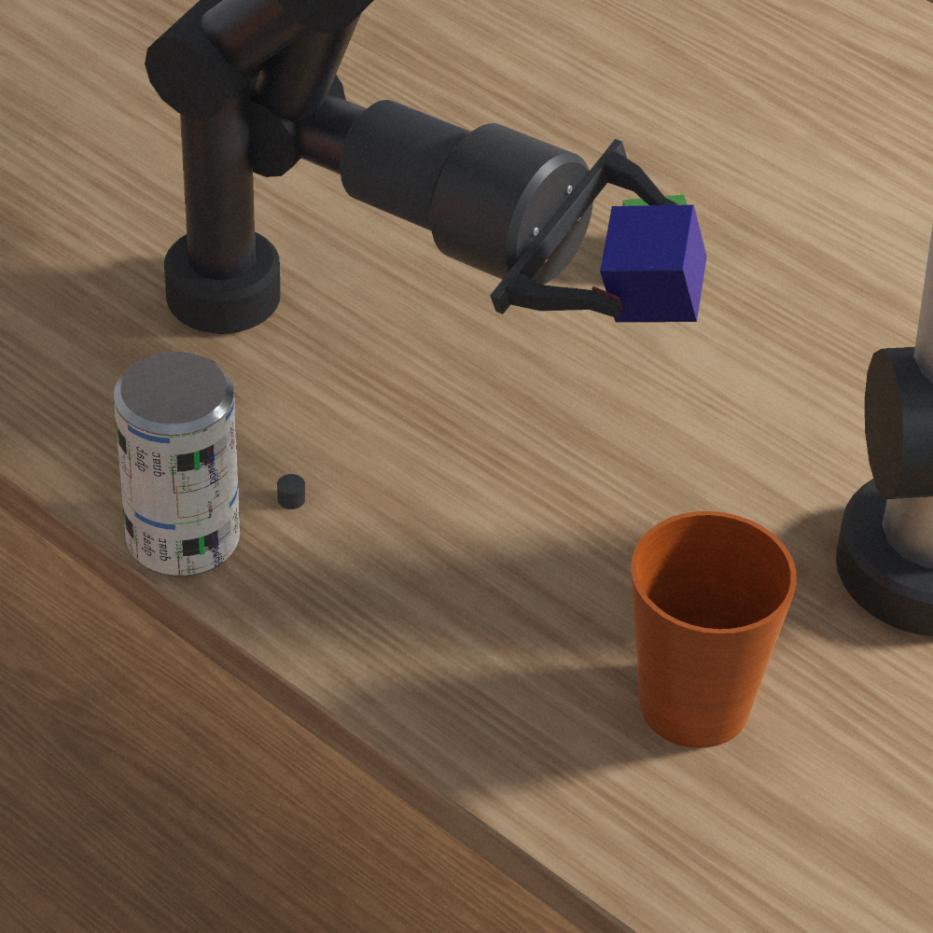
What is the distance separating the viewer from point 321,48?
1.521 m

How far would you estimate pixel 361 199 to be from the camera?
158.9cm

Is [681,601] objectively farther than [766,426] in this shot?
No

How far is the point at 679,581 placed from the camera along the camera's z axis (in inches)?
57.50

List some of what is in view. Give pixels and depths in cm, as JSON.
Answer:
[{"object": "cup", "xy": [713, 591], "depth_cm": 146.7}, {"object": "cube", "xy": [654, 262], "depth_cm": 146.9}]

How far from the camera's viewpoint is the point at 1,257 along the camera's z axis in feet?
5.675

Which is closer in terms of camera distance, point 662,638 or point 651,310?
point 662,638

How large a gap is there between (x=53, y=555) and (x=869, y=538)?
4.354ft

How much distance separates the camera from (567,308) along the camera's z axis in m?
1.500

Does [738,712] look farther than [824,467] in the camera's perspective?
No

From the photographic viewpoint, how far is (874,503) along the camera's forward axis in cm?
154.9

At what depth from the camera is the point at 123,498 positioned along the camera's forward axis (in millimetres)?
1519

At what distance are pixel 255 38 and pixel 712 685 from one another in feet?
1.469

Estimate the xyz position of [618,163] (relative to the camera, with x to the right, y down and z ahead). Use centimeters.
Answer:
(8.7, -17.4, 153.8)

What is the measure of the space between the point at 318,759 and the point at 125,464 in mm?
1065

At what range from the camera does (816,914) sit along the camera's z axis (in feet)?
4.550

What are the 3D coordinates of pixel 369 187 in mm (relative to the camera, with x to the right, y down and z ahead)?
(-57, -163, 1572)

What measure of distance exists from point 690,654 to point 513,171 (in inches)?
11.88
